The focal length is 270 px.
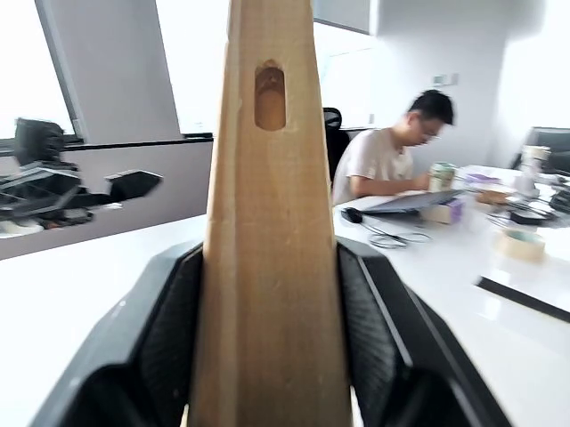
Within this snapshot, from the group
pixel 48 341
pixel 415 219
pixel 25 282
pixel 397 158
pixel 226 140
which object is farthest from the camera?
pixel 397 158

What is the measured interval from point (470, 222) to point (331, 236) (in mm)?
998

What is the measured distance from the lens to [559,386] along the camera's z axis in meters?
0.353

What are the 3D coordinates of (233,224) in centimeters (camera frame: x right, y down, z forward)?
(-1.4, -0.1, 8.1)

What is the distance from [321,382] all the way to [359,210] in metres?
0.895

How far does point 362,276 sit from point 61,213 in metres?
0.299

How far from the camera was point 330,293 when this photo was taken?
2.98 inches

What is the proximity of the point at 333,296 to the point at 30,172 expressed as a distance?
308mm

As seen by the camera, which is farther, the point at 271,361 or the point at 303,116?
the point at 303,116

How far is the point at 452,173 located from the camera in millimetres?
1030

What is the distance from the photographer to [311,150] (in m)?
0.091

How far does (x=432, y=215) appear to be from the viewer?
90.2cm

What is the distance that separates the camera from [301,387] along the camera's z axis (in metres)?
0.068

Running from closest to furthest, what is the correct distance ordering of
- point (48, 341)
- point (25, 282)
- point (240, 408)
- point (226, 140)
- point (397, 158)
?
point (240, 408) → point (226, 140) → point (48, 341) → point (25, 282) → point (397, 158)

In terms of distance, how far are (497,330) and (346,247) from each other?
1.762ft

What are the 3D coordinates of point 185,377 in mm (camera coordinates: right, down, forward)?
(-24, 38, 69)

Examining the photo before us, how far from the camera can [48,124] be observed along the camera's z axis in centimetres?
26.2

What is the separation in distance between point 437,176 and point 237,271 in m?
1.189

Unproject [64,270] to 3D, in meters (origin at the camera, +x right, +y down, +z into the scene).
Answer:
(-0.502, 0.099, 0.632)

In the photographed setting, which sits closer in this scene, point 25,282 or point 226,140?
point 226,140

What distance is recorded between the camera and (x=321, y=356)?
0.070 m

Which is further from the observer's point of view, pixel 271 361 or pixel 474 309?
pixel 474 309

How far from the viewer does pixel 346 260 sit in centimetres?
7.7
